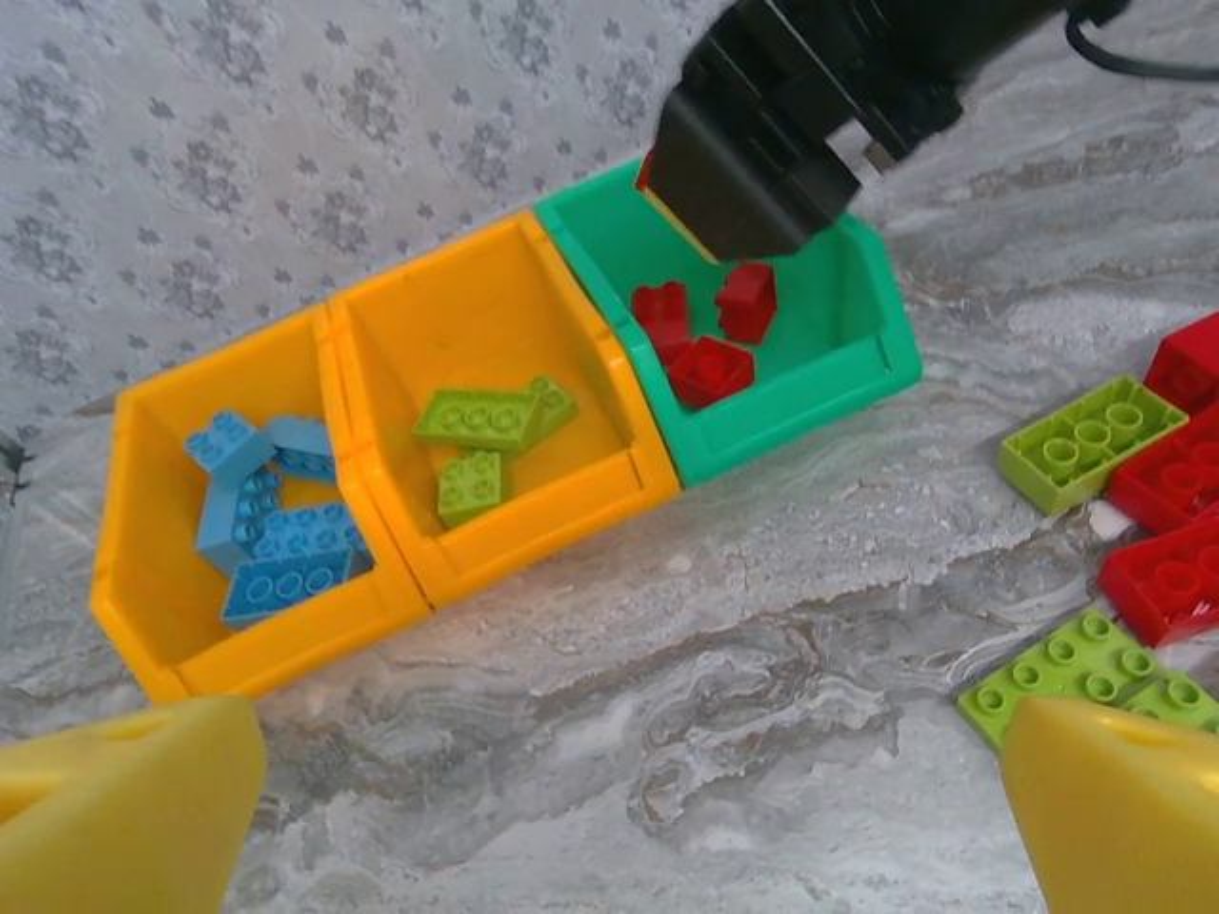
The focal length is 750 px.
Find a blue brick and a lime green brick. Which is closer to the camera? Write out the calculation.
Blue brick: at (231, 448), depth ~ 38.4 cm
Lime green brick: at (1059, 461), depth ~ 31.0 cm
Depths: 31.0 < 38.4
Closer to the camera: lime green brick
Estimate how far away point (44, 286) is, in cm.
49.7
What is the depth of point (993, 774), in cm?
25.7
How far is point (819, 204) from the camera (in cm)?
23.0
